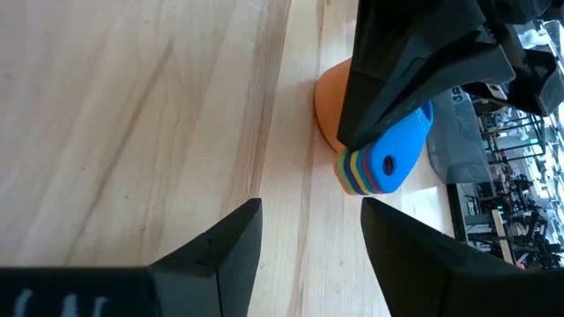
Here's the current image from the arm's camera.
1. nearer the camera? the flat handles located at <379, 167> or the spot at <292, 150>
the flat handles located at <379, 167>
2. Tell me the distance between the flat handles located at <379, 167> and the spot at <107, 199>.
113 mm
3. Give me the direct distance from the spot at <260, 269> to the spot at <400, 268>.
83 mm
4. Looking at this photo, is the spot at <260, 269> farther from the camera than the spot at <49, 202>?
yes
